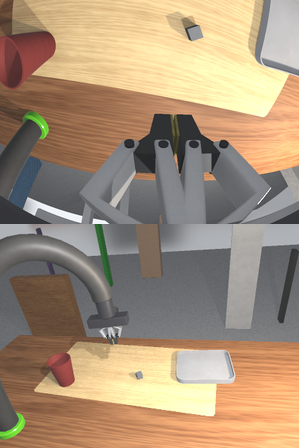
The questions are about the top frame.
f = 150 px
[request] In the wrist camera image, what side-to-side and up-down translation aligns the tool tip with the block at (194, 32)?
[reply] right: 5 centimetres and up: 5 centimetres
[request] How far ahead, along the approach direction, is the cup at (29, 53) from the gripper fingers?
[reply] ~9 centimetres
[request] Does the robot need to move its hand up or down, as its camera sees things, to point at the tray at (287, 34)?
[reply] up
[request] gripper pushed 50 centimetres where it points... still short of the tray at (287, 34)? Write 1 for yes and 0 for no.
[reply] 0
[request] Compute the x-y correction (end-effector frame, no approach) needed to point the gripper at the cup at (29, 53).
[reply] left: 20 centimetres and up: 5 centimetres
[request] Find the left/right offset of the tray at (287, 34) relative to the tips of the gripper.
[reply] right: 28 centimetres
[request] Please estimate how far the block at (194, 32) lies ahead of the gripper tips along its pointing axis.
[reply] ~17 centimetres
